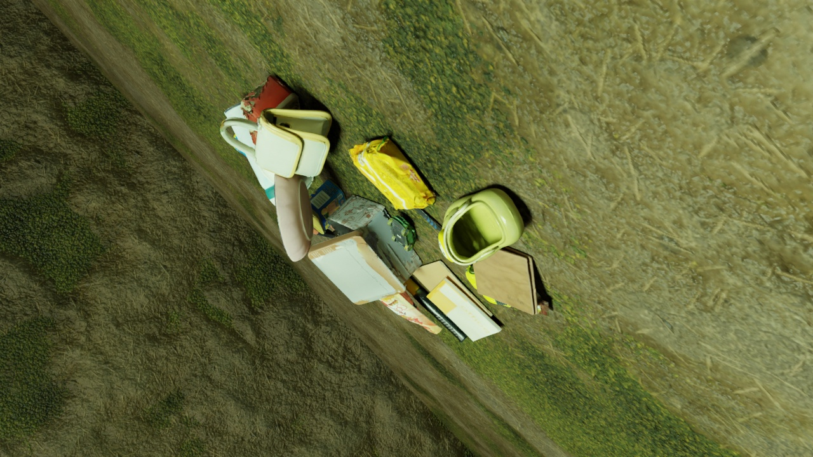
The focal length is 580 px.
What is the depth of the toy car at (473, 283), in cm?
96.1
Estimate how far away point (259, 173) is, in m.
1.209
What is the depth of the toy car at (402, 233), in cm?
107.3
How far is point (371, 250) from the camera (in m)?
1.092
